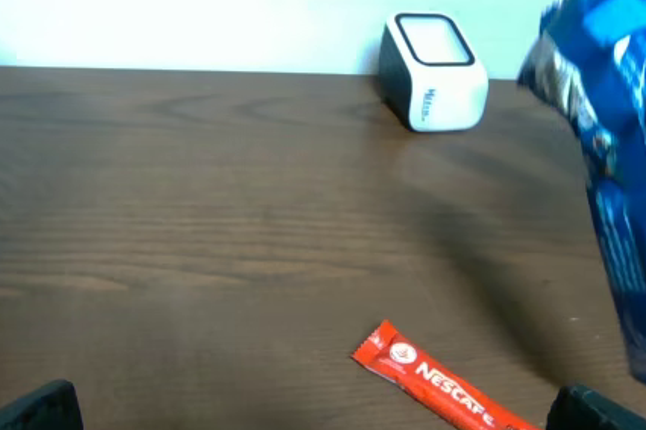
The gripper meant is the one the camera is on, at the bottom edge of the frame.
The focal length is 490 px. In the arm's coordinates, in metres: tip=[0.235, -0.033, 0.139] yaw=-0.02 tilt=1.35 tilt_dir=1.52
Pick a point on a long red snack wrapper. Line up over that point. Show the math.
Long red snack wrapper: pixel (387, 355)
Spot straight below the gripper: below the picture
Offset right in the picture ≈ 0.060 m
Offset up in the picture ≈ 0.124 m
Picture right, in the arm's axes = (cos(yaw), sin(yaw)) = (cos(-0.02), sin(-0.02)) = (1.000, -0.020)
Picture up, in the arm's axes = (-sin(yaw), cos(yaw)) = (0.020, 1.000)
Move = offset right × picture right + offset up × picture up = 0.060 × (1.000, -0.020) + 0.124 × (0.020, 1.000) = (0.062, 0.123) m
New position = tip + move = (0.235, -0.033) + (0.062, 0.123) = (0.297, 0.090) m
Distance to move = √(0.062² + 0.123²) = 0.138 m
Already lined up (within 0.02 m)? 0.138 ≥ 0.02, so no
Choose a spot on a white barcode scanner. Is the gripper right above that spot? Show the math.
White barcode scanner: pixel (434, 82)
Spot straight below the gripper: below the picture
Offset right in the picture ≈ 0.131 m
Offset up in the picture ≈ 0.417 m
Picture right, in the arm's axes = (cos(yaw), sin(yaw)) = (cos(-0.02), sin(-0.02)) = (1.000, -0.020)
Picture up, in the arm's axes = (-sin(yaw), cos(yaw)) = (0.020, 1.000)
Move = offset right × picture right + offset up × picture up = 0.131 × (1.000, -0.020) + 0.417 × (0.020, 1.000) = (0.139, 0.414) m
New position = tip + move = (0.235, -0.033) + (0.139, 0.414) = (0.374, 0.381) m
Distance to move = √(0.139² + 0.414²) = 0.437 m
Lined up (within 0.02 m)? 0.437 ≥ 0.02, so no
